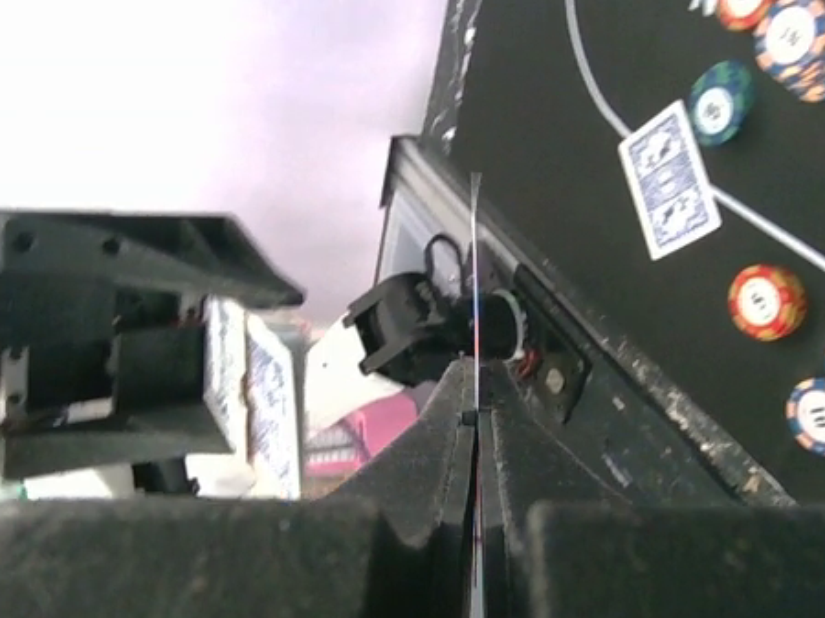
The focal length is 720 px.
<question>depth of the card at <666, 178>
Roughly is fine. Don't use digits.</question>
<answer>Four hundred seventy-eight millimetres.</answer>
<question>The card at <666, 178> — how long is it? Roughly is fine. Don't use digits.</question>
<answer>Eighty-seven millimetres.</answer>
